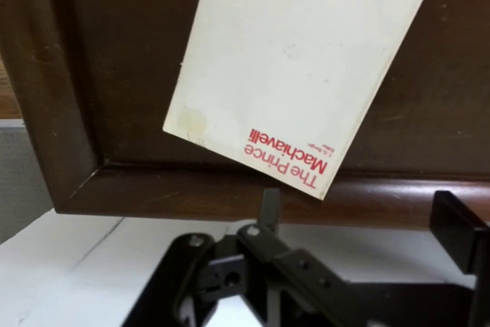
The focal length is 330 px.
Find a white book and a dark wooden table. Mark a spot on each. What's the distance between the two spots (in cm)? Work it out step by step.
White book: at (291, 73), depth ≈ 21.4 cm
Dark wooden table: at (489, 113), depth ≈ 23.0 cm
Gap in the image plane ≈ 13.9 cm
Depth gap = 23.0 - 21.4 = 1.6 cm
Straight-line distance = √(gap in the image plane² + depth gap²) = √(13.9² + 1.6²) = 14.0 cm
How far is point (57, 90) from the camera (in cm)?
23.5
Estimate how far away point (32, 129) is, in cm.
23.5
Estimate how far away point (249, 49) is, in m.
0.217
